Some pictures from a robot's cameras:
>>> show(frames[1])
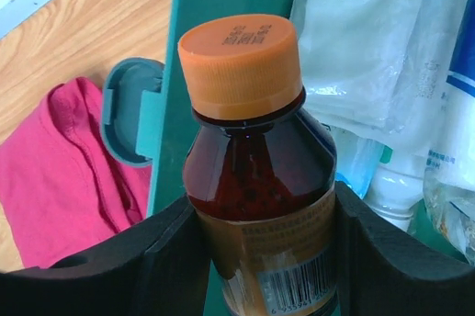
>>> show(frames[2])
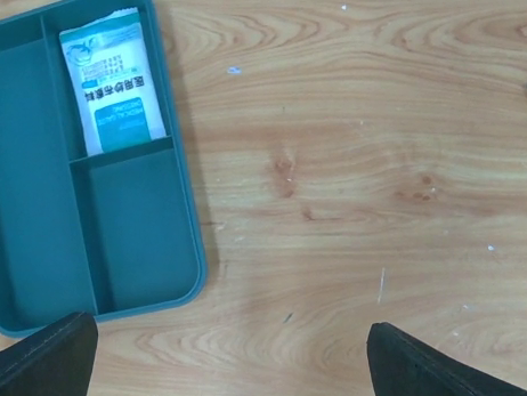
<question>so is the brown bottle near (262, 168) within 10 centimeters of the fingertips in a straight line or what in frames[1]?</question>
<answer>Yes.</answer>
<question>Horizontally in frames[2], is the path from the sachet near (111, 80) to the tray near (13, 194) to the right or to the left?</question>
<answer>Left.</answer>
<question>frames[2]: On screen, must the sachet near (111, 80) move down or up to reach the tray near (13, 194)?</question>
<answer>Down.</answer>
